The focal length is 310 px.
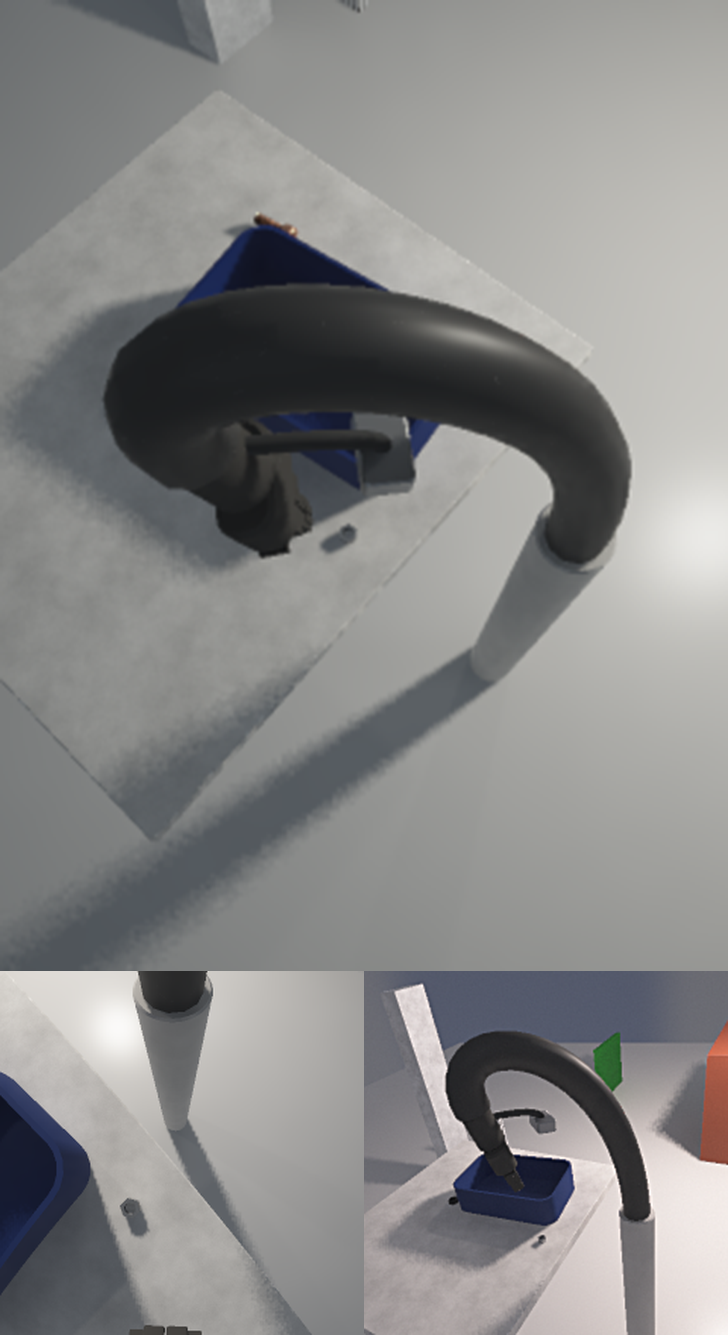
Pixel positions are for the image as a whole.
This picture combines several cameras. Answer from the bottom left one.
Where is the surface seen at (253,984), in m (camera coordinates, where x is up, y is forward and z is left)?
(0.792, 1.279, -0.325)

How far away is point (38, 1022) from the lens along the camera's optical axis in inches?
13.20

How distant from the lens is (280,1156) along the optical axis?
1.232 metres

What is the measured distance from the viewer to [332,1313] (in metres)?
1.194

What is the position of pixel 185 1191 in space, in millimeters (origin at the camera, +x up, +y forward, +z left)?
(-41, 326, -4)

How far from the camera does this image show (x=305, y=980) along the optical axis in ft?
4.228

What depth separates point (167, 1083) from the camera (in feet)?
1.863

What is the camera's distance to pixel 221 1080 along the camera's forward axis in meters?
1.247

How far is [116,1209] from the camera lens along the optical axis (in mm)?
323

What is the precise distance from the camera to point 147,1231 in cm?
32.2

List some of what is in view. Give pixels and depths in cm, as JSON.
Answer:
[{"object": "nut", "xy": [129, 1214], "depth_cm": 31.3}]
